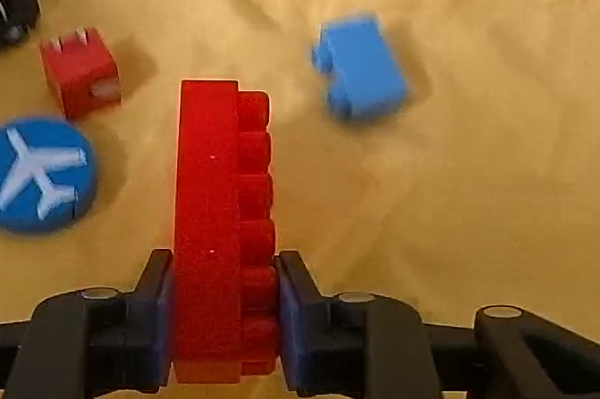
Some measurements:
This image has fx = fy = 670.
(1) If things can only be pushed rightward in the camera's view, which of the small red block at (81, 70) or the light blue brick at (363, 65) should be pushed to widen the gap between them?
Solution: the light blue brick
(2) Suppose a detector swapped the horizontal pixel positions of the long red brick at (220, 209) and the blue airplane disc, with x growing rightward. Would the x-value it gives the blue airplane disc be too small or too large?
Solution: too large
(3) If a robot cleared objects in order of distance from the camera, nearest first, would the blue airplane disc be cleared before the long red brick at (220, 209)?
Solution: no
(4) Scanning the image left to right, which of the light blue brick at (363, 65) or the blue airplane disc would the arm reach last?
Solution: the light blue brick
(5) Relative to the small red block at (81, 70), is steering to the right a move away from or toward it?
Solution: away from
